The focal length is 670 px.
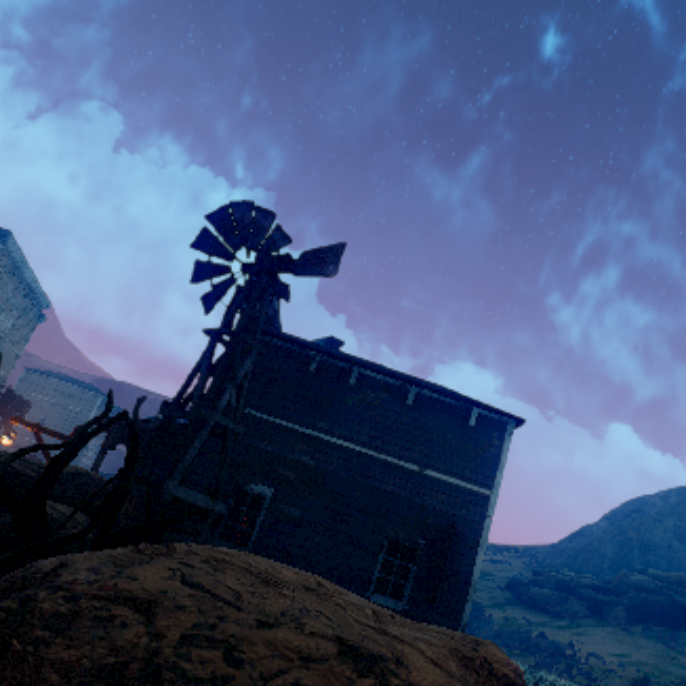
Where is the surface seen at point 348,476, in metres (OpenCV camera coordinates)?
(0.19, 3.40, 17.61)

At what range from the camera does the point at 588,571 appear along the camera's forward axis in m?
62.7

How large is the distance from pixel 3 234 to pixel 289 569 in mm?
39016

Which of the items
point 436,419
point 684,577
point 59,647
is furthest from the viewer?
point 684,577

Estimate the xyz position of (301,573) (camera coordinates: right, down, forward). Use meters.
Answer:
(-0.13, 0.76, 2.30)

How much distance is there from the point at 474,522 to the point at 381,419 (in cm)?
355

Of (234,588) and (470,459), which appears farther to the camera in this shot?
(470,459)

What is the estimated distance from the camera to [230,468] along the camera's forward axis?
17.5 meters

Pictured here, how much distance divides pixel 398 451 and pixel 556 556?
57.7 m

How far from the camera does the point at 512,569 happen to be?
65974 millimetres

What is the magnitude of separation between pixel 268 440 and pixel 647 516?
2506 inches

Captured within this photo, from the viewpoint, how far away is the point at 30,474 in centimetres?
744

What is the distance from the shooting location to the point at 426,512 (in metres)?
17.5

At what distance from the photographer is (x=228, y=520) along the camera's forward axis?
17295mm

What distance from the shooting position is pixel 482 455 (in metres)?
18.0

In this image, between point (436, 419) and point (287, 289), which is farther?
point (436, 419)

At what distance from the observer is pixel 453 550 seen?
17195 mm

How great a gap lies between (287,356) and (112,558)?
16.5 metres

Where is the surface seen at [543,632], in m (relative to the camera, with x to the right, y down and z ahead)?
(13.66, 19.40, 45.79)

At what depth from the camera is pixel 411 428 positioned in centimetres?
1810

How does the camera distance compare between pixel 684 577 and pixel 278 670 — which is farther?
pixel 684 577

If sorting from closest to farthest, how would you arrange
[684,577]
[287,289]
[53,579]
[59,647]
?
[59,647]
[53,579]
[287,289]
[684,577]

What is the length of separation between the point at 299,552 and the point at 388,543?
87.7 inches
